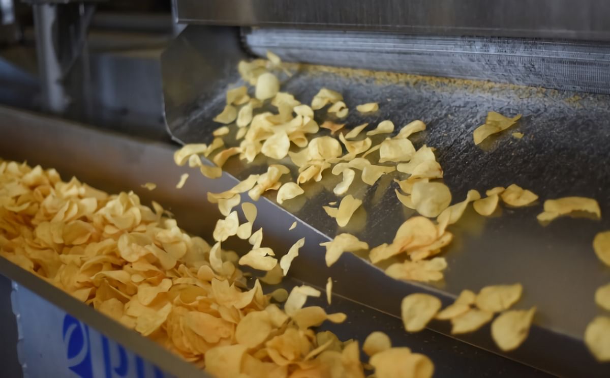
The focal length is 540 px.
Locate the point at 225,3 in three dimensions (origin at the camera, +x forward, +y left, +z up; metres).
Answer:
(1.26, 0.19, 0.44)

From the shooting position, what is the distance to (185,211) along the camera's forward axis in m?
1.36

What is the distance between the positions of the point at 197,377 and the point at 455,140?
665 millimetres

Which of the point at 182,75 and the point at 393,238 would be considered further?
the point at 182,75

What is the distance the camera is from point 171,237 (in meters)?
1.21

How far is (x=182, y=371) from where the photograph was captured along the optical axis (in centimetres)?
63

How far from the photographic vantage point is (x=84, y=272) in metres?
1.08

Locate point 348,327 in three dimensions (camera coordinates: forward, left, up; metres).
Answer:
(0.95, -0.08, -0.24)

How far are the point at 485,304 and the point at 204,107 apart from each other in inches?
38.7

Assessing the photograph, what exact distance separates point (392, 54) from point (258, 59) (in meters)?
0.49

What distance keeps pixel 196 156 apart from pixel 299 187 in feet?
1.06

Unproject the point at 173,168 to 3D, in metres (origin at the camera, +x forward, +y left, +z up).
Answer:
(1.35, 0.33, 0.05)

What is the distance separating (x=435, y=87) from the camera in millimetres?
1179

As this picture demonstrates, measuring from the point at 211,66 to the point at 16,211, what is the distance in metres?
0.64

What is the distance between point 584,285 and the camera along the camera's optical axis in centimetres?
73

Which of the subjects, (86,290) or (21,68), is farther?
(21,68)

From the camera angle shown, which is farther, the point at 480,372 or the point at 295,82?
the point at 295,82

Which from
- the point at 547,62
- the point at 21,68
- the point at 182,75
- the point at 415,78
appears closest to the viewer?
the point at 547,62

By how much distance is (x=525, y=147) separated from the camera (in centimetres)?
95

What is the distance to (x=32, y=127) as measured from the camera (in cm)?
176

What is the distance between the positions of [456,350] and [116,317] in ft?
1.96

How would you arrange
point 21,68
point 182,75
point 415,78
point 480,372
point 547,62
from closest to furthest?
point 480,372 → point 547,62 → point 415,78 → point 182,75 → point 21,68

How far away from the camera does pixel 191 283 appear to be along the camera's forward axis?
105 centimetres
